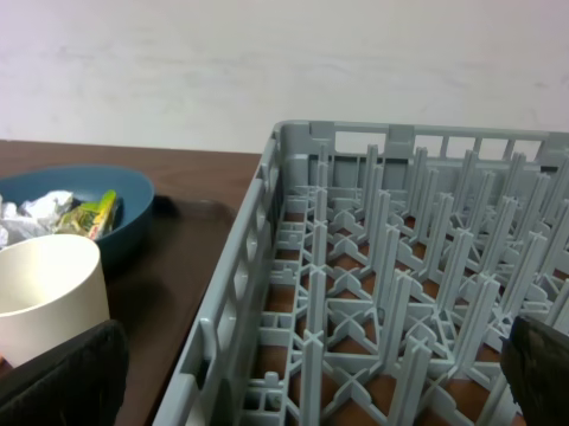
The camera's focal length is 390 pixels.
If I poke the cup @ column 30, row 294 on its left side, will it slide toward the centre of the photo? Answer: yes
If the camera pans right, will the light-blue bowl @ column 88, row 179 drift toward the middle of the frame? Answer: no
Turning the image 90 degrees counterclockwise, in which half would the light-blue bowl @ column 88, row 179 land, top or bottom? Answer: bottom
